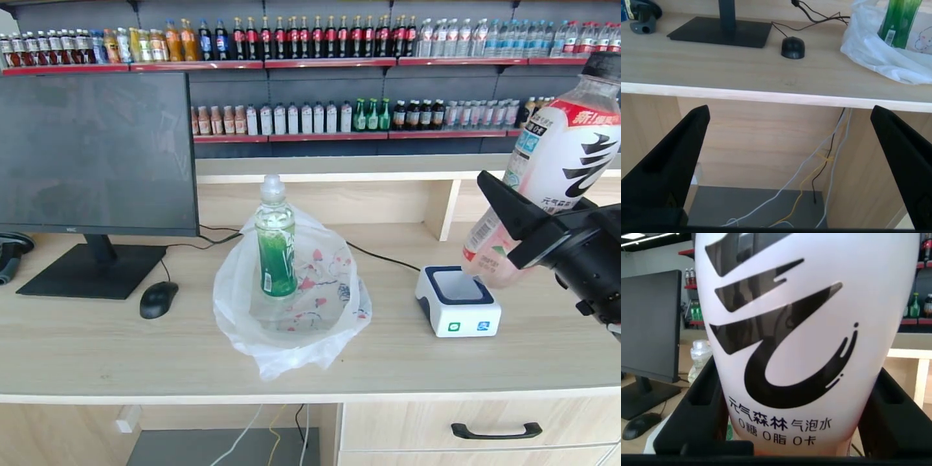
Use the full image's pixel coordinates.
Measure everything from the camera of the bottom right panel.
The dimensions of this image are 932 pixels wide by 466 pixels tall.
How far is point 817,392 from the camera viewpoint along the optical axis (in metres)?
0.066

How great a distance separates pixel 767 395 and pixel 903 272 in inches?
2.04

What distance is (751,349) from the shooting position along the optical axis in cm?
6.1

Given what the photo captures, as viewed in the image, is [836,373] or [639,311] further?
[639,311]

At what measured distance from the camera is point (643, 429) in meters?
0.497

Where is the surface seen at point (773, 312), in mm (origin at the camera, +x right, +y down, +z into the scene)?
(-1, -10, 55)

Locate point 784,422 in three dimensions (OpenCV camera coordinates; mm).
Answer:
(3, 25, 71)

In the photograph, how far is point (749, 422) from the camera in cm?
7.7

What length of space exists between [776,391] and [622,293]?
0.704 meters

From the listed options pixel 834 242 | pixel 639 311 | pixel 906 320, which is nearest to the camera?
pixel 834 242

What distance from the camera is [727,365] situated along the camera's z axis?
0.069 m

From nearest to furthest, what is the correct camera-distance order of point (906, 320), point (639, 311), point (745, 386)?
point (745, 386), point (639, 311), point (906, 320)

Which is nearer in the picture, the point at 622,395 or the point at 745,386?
the point at 745,386

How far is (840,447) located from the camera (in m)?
0.085

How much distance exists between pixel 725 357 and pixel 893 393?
6.7 centimetres

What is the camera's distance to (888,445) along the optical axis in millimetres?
68

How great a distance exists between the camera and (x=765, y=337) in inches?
2.30

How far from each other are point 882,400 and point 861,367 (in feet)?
0.078

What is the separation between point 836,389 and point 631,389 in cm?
82.5

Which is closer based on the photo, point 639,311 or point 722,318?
point 722,318

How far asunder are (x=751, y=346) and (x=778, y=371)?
1.1cm

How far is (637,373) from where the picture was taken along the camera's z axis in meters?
0.567

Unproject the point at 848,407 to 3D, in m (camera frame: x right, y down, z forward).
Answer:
(0.025, 0.020, 0.073)
